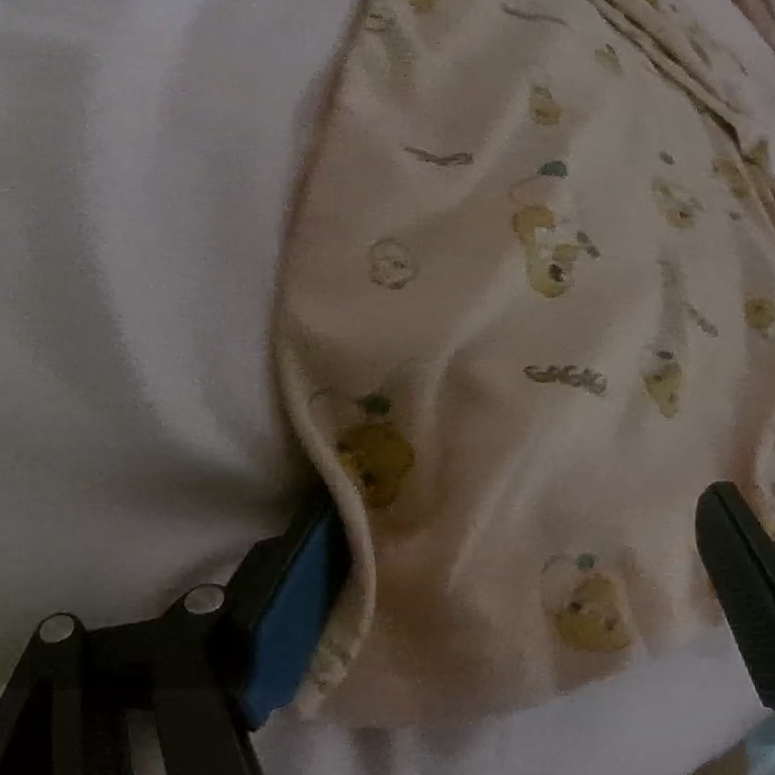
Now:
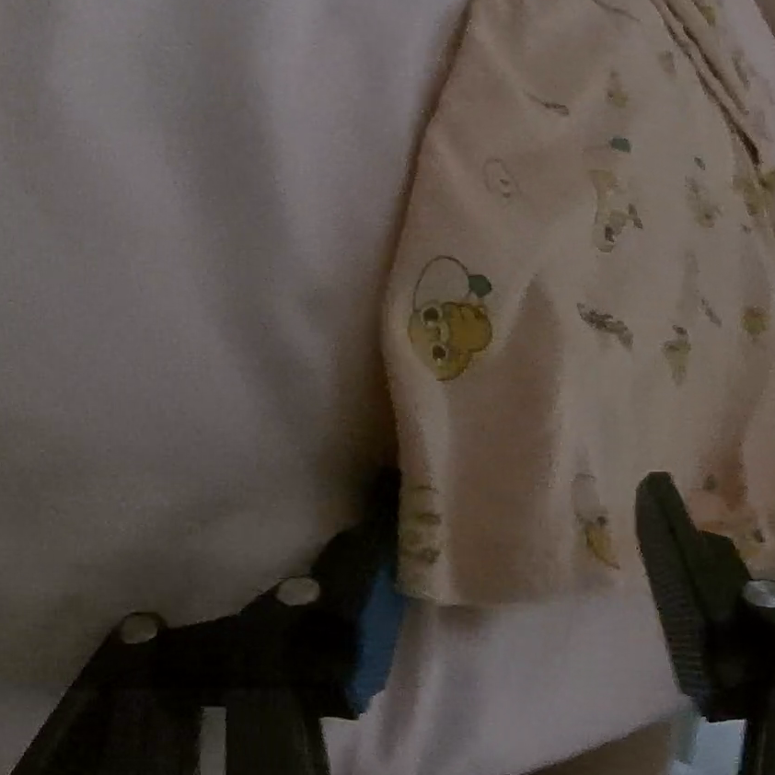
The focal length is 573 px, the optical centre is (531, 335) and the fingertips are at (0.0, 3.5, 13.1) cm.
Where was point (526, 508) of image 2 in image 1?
[486, 617]
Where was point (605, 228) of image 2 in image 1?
[549, 270]
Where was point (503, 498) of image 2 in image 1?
[460, 613]
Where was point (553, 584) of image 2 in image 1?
[528, 692]
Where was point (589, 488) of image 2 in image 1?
[562, 572]
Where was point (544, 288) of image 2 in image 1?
[473, 369]
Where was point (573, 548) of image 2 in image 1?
[549, 646]
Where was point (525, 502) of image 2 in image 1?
[483, 610]
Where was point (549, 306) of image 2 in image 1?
[487, 387]
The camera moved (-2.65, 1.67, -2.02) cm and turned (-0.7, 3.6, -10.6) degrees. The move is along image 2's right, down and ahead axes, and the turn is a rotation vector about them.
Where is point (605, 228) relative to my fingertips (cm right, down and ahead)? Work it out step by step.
Same point in image 1: (549, 270)
Lens distortion: small
Corrected for the turn = (549, 270) rotated by (0.7, -3.6, 10.6) degrees = (525, 264)
Shift in x = 525 − 605 = -80 px
Pixels from centre = 525 − 531 = -6 px
Depth = (focal length × move right − pixels from centre × move ahead) / shift = (573 × (-2.65) − (-6) × (-2.02)) / (-80) = (-1518.45 − 12.12) / (-80) = -1530.57 / (-80) = 19.1 cm
Right of the camera = (x − centre x) × depth / focal length = (605 − 531) × 19.1 / 573 = 2.5 cm
Down from the camera = (y − centre y) × depth / focal length = (228 − 335) × 19.1 / 573 = -3.6 cm
Offset = (right, down, depth) − fingertips = (2.5, -3.6, 19.1) − (0.0, 3.5, 13.1) = (2.5, -7.1, 6.0) cm
Would the fingertips close on that exact spot? no
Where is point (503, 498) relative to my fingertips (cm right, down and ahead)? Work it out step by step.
Same point in image 1: (460, 613)
Lens distortion: too large to triangulate
Estimated depth ≈ 12.4 cm
Right of the camera = (x − centre x) × depth / focal length = (503 − 531) × 12.4 / 573 = -0.6 cm
Down from the camera = (y − centre y) × depth / focal length = (498 − 335) × 12.4 / 573 = 3.5 cm
Offset = (right, down, depth) − fingertips = (-0.6, 3.5, 12.4) − (0.0, 3.5, 13.1) = (-0.6, 0.0, -0.7) cm
Would the fingertips close on that exact spot? yes
